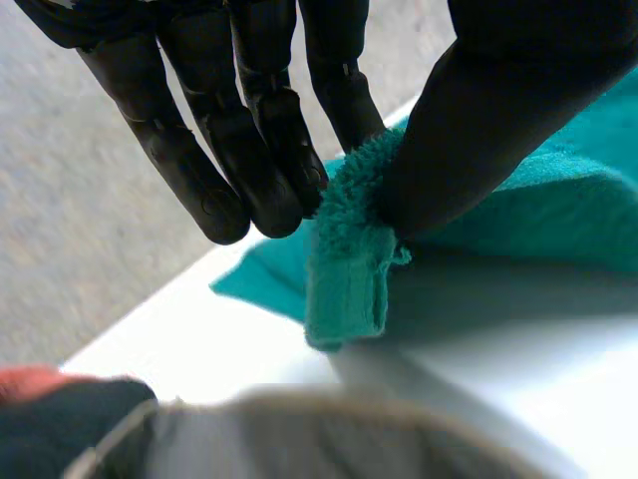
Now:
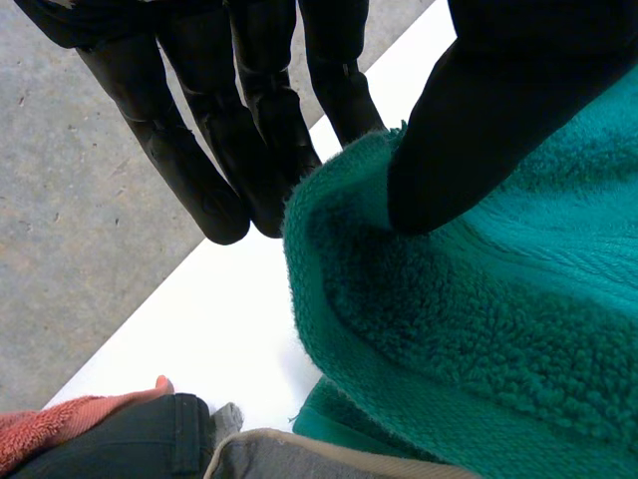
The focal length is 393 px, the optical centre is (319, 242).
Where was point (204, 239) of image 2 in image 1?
[198, 262]
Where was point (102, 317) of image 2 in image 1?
[87, 323]
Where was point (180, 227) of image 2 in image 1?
[177, 243]
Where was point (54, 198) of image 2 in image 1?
[66, 202]
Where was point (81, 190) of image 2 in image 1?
[92, 199]
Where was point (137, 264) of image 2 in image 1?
[130, 276]
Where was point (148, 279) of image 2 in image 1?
[138, 292]
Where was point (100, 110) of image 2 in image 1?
[123, 131]
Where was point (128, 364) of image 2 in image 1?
[100, 368]
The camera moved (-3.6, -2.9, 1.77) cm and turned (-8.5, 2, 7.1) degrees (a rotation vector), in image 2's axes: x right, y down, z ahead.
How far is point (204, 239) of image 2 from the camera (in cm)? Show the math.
In image 1: (198, 262)
Lens distortion: small
With the camera's turn undone = (198, 262) rotated by (8.5, -2, -7.1) degrees = (183, 219)
Disparity in x = 183 − 204 = -21 px
Pixels from centre = 183 − 319 = -136 px
Depth = (focal length × move right − pixels from centre × move ahead) / disparity = (393 × (-3.6) − (-136) × 1.77) / (-21) = (-1414.8 − (-240.72)) / (-21) = -1174.08 / (-21) = 55.9 cm
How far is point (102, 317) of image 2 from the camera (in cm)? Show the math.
In image 1: (87, 323)
Lens distortion: small
With the camera's turn undone = (87, 323) rotated by (8.5, -2, -7.1) degrees = (82, 293)
Disparity in y = 293 − 317 = -24 px
Pixels from centre = 293 − 242 = 51 px
Depth = (focal length × move down − pixels from centre × move ahead) / disparity = (393 × (-2.9) − 51 × 1.77) / (-24) = (-1139.7 − 90.27) / (-24) = -1229.97 / (-24) = 51.2 cm
